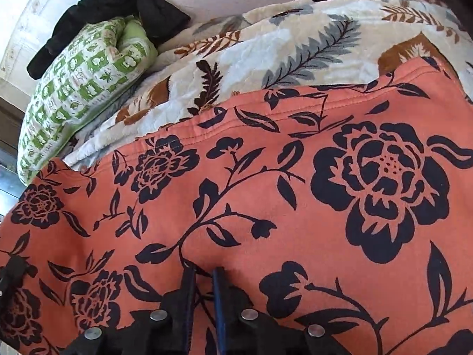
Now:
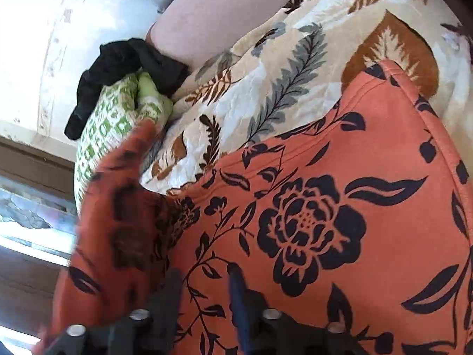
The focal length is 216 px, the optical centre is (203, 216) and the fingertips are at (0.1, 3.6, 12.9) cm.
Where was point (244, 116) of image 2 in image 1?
[257, 68]
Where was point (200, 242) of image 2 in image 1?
[201, 192]
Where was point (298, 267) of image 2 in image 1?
[387, 221]
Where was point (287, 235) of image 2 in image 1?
[364, 181]
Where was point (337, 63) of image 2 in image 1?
[372, 50]
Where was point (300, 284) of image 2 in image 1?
[393, 244]
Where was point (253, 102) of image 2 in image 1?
[271, 58]
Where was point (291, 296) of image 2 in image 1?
[379, 262]
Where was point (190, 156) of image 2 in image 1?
[174, 101]
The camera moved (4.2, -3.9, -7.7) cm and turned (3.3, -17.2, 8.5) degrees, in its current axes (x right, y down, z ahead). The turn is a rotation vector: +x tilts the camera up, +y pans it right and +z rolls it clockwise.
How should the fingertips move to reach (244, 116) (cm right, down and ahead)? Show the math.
Same point in image 1: (257, 68)
Lens distortion: noticeable, but triangulation still works here
Corrected for the turn = (257, 68) rotated by (-3.3, 17.2, -8.5) degrees = (305, 59)
Disparity in x = 305 − 244 = 61 px
Pixels from centre = 305 − 203 = 102 px
Depth = (focal length × move right − pixels from centre × move ahead) / disparity = (216 × 4.2 − 102 × (-7.7)) / 61 = (907.2 − (-785.4)) / 61 = 1692.6 / 61 = 27.7 cm
Right of the camera ≈ 5.8 cm
Down from the camera ≈ -14.1 cm
Offset = (right, down, depth) − fingertips = (5.8, -14.1, 27.7) − (0.1, 3.6, 12.9) = (5.7, -17.7, 14.8) cm
Is that point where the fingertips would close? no
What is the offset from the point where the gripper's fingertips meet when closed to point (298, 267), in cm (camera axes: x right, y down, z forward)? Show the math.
Same point in image 1: (387, 221)
Lens distortion: too large to triangulate
Estimated depth ≈ 11.9 cm
Right of the camera ≈ 5.7 cm
Down from the camera ≈ 3.1 cm
Offset = (right, down, depth) − fingertips = (5.7, 3.1, 11.9) − (0.1, 3.6, 12.9) = (5.6, -0.5, -1.0) cm
Is that point where the fingertips would close? no
